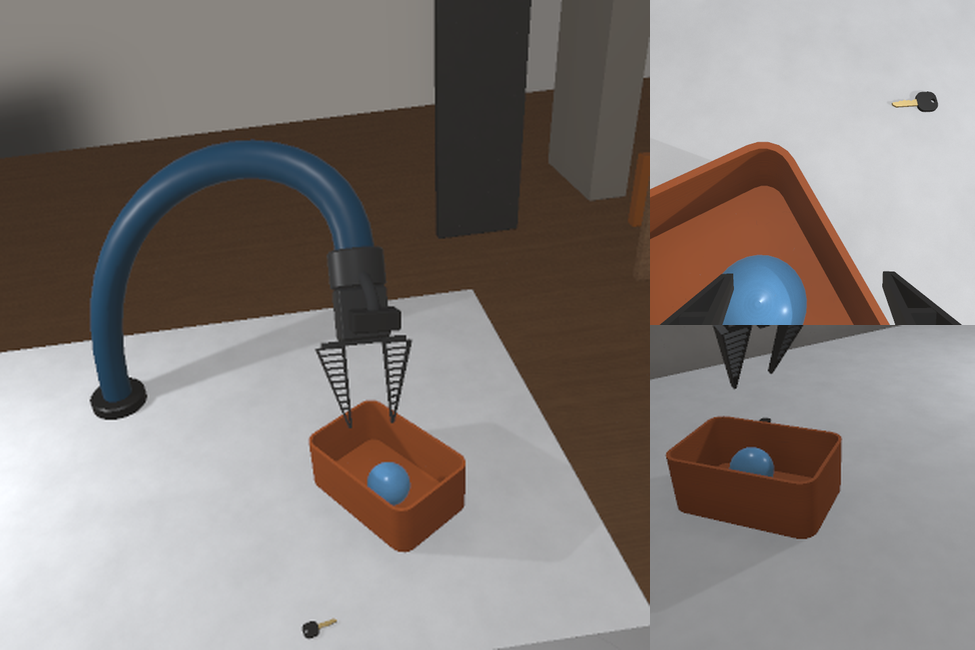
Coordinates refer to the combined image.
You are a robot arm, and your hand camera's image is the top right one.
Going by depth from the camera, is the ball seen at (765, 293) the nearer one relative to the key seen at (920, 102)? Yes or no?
Yes
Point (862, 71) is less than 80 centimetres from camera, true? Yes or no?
Yes
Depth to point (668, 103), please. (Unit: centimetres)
Roughly 29.7 centimetres
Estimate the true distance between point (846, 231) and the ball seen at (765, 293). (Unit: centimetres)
Roughly 9.4 centimetres
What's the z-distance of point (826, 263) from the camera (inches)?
Roughly 9.6 inches
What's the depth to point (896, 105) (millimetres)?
Roughly 318 millimetres
